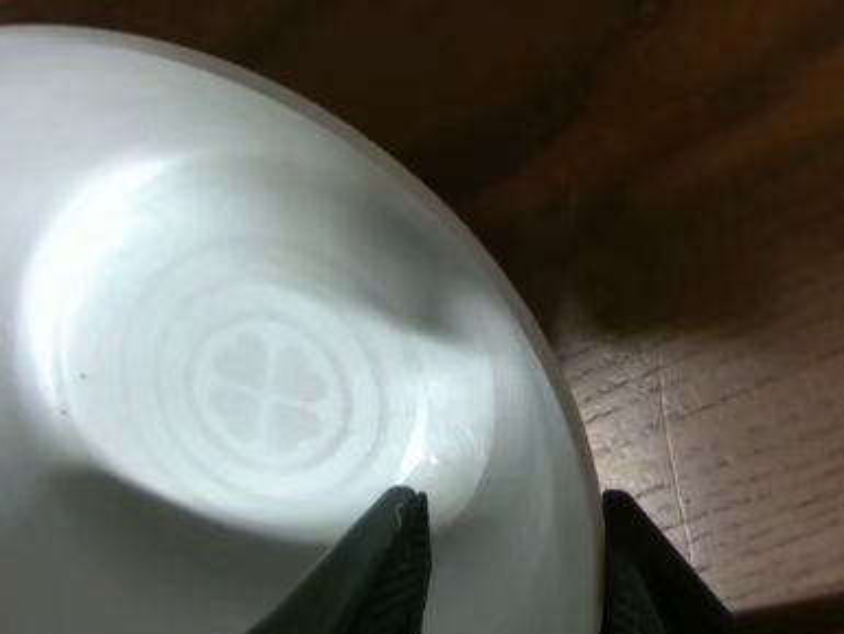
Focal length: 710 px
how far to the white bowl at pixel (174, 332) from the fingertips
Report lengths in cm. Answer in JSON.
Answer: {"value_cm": 6.5}
